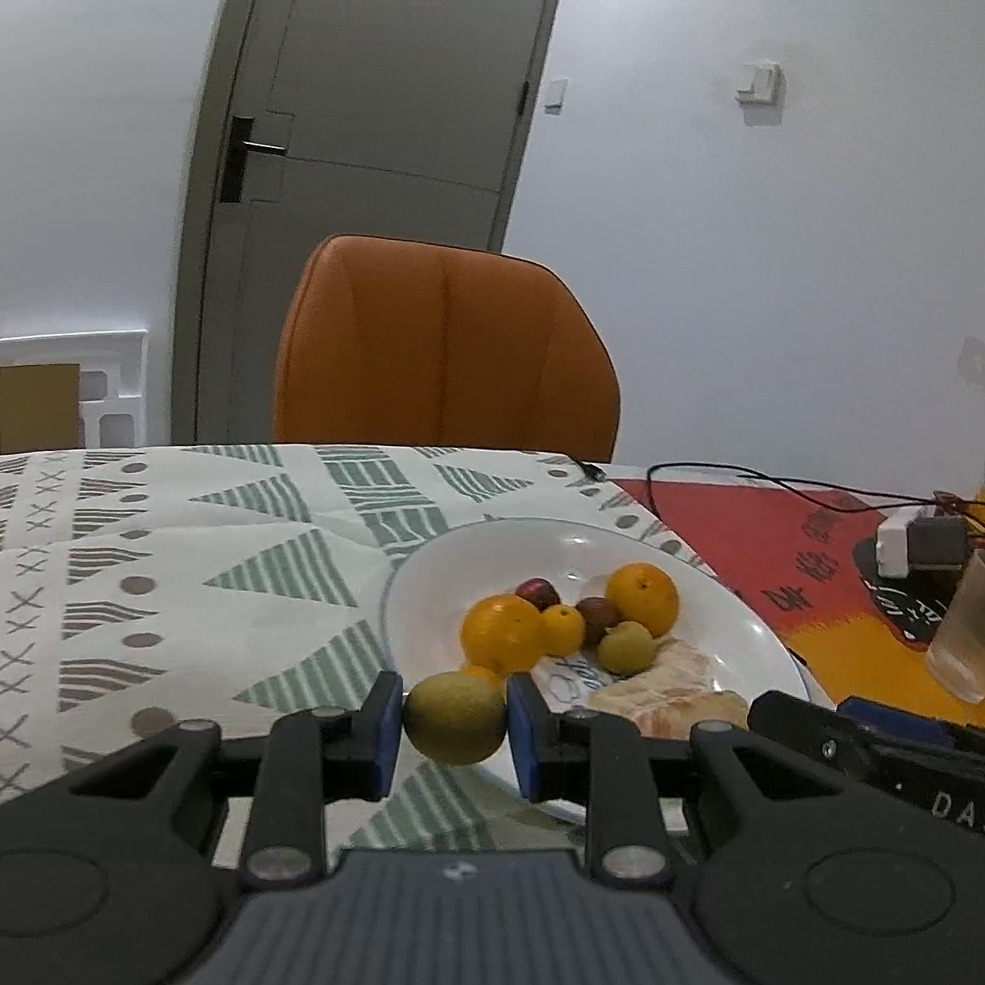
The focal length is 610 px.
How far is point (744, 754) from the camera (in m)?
0.09
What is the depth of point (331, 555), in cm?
33.4
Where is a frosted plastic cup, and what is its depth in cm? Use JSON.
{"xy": [966, 654], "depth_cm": 33.7}
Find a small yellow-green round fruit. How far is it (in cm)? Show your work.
Position in the image: (627, 647)
Endpoints: (602, 666), (650, 634)
Span in pixels = √((650 − 602)² + (666 − 634)²) = 58 px
True span ≈ 2.9 cm
Depth = focal length × true span / span in pixels = 610 × 2.9 / 58 = 30.5 cm
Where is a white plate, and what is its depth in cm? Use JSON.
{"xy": [470, 562], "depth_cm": 31.0}
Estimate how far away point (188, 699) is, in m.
0.22
